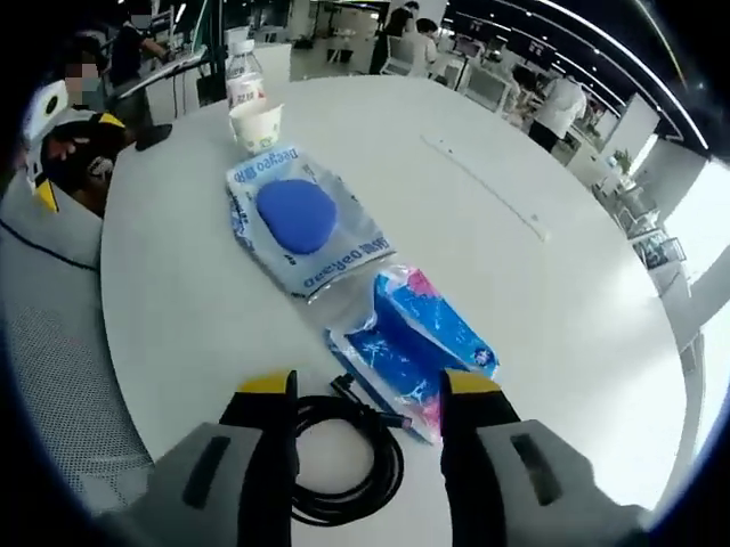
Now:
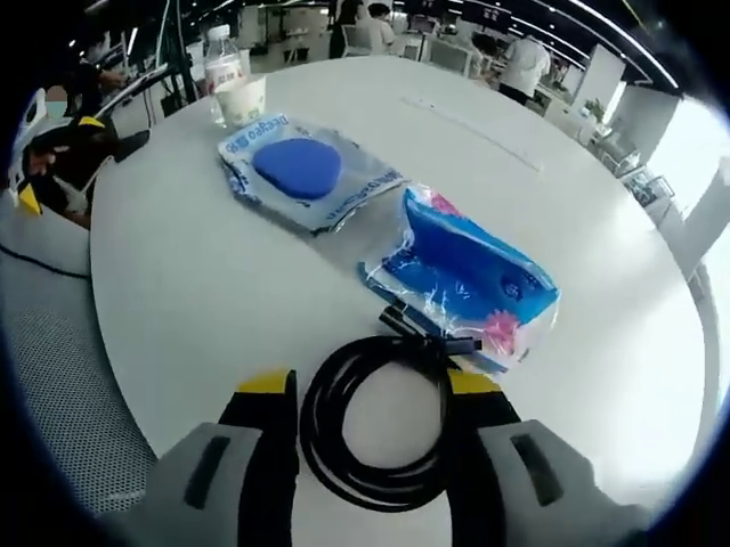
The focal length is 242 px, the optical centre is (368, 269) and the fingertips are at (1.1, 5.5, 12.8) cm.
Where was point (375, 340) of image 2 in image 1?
[325, 400]
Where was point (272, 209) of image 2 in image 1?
[261, 260]
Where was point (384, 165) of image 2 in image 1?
[376, 228]
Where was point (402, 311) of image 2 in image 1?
[349, 383]
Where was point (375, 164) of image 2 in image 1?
[368, 225]
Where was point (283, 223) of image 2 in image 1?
[269, 275]
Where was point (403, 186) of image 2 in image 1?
[383, 260]
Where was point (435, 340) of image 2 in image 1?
[371, 413]
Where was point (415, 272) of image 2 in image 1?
[371, 350]
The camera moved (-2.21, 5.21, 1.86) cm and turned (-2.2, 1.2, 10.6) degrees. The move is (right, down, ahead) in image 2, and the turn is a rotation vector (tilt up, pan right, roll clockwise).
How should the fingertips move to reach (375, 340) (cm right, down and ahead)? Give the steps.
Match in image 1: (325, 400)
Lens distortion: too large to triangulate
Depth by eye ≈ 14.1 cm
Right of the camera ≈ 0.4 cm
Down from the camera ≈ 4.3 cm
From the fingertips = (right, down, depth) − fingertips = (0.4, 4.3, 14.1) − (1.1, 5.5, 12.8) = (-0.7, -1.2, 1.3) cm
Between the fingers? maybe
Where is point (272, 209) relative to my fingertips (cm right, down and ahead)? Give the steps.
Match in image 1: (261, 260)
Lens distortion: too large to triangulate
Depth by eye ≈ 18.7 cm
Right of the camera ≈ -8.1 cm
Down from the camera ≈ -5.1 cm
From the fingertips = (right, down, depth) − fingertips = (-8.1, -5.1, 18.7) − (1.1, 5.5, 12.8) = (-9.2, -10.6, 5.9) cm
Between the fingers? no
